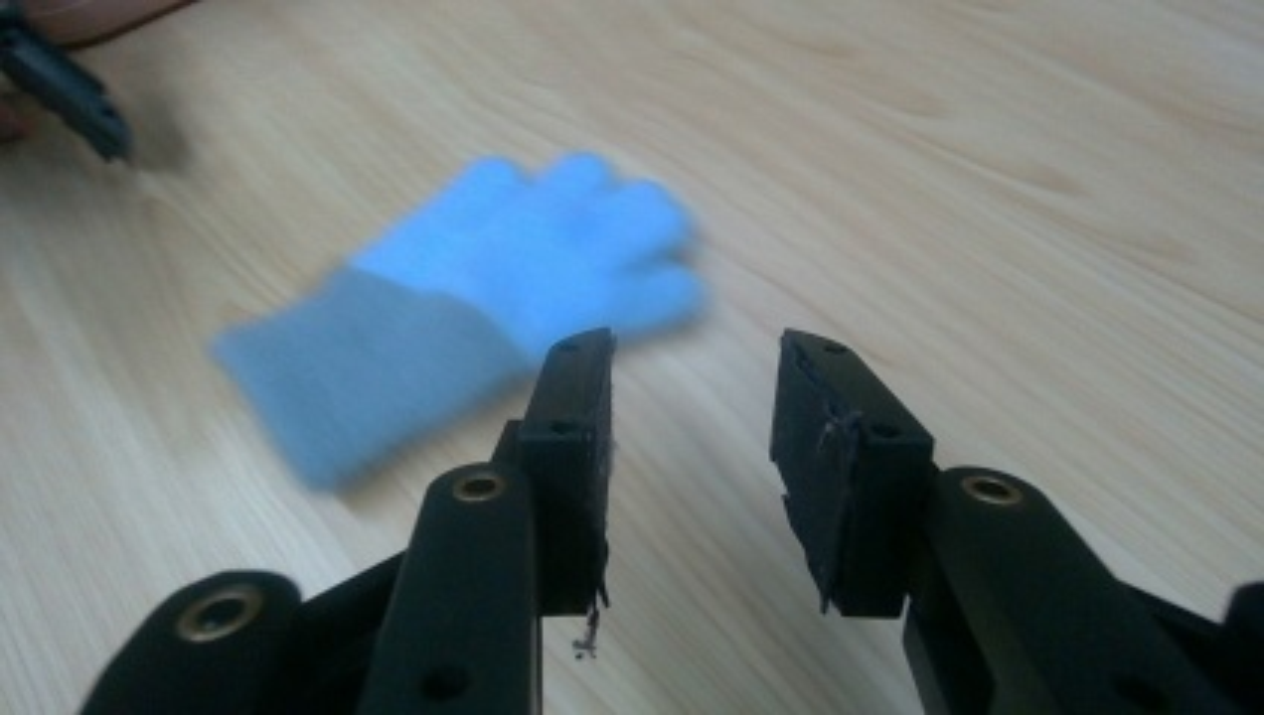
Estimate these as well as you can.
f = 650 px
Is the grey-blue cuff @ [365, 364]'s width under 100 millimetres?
yes
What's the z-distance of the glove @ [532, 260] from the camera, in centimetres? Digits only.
18.7
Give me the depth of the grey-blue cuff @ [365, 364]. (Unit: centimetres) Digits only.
16.7
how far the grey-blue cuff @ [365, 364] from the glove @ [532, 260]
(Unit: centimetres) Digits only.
5.4
